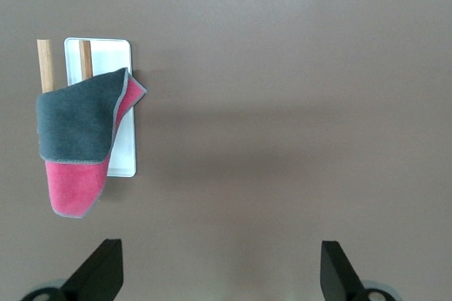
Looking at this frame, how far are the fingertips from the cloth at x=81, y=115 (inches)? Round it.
14
